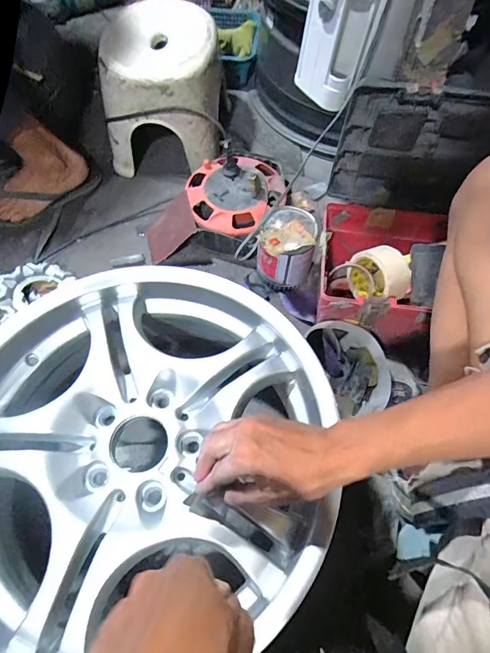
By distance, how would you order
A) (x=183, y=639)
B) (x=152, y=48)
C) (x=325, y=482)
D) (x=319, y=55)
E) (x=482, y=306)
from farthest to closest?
(x=152, y=48)
(x=319, y=55)
(x=482, y=306)
(x=325, y=482)
(x=183, y=639)

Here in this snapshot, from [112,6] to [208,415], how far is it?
123.5 cm

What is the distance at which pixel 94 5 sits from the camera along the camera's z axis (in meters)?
1.105

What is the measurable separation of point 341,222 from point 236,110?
475 millimetres

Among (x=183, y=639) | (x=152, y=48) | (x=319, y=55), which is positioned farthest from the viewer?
(x=152, y=48)

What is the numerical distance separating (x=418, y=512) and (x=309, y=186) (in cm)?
68.1

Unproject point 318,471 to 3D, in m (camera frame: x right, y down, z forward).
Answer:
(0.063, 0.125, 0.345)

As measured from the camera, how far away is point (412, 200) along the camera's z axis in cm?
66.3

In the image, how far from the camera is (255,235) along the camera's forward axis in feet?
2.235

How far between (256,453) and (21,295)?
1.888ft

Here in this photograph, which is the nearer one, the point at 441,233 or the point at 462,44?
the point at 462,44

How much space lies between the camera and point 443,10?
1.528 ft

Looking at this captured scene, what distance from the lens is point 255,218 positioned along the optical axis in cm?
74.6

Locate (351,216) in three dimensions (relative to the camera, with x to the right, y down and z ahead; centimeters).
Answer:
(18.3, -19.0, 68.1)

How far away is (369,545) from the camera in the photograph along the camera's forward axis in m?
0.579

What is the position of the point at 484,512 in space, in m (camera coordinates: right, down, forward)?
(0.197, 0.152, 0.324)

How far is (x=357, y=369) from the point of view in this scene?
675mm

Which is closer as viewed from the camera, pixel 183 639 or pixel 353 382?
pixel 183 639

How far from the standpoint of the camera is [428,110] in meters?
0.521

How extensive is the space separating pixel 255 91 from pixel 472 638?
3.526 ft

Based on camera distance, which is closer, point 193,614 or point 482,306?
point 193,614

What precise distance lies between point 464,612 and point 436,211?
0.570 meters

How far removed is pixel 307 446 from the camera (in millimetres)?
357
